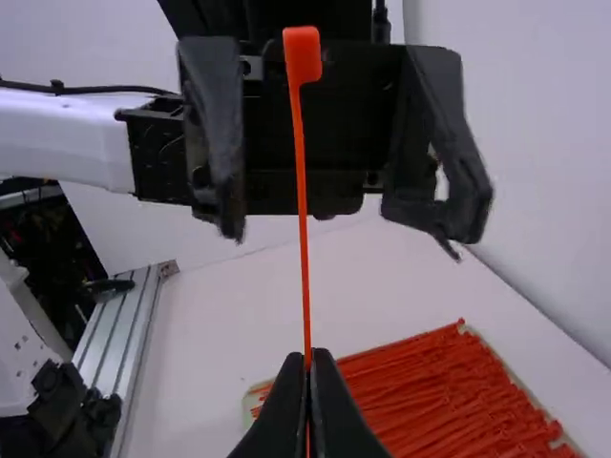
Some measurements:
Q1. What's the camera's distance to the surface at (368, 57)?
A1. 5.4 in

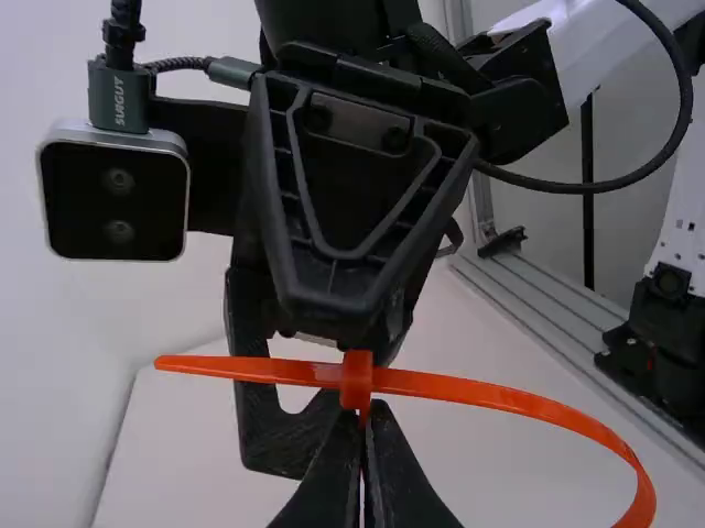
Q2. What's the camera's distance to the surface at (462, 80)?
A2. 8.3 in

